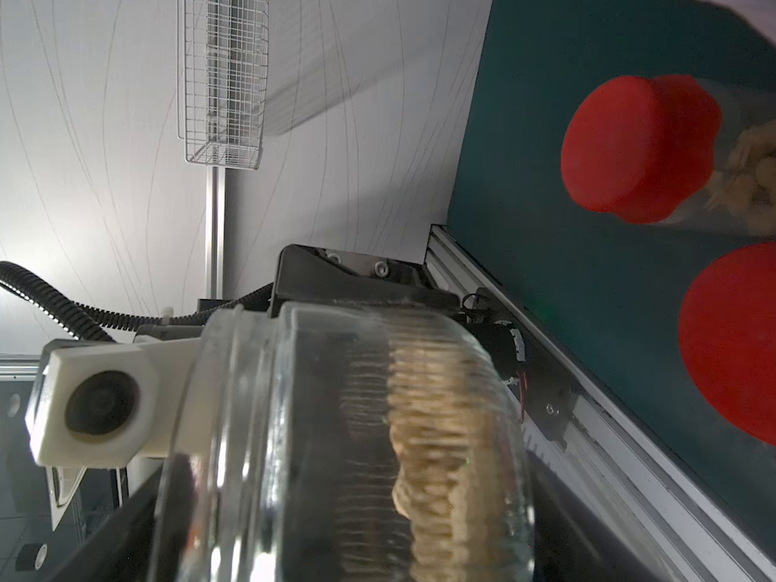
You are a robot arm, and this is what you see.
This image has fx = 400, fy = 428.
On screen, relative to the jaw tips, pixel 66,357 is higher.
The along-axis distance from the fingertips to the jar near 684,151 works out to 12.2 cm.
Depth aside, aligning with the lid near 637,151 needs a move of 13.9 cm right and 4.1 cm up.
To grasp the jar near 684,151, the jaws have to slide right.
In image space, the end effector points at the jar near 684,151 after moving up.
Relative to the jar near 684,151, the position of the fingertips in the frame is lower.
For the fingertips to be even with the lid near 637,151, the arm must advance 13.0 cm.
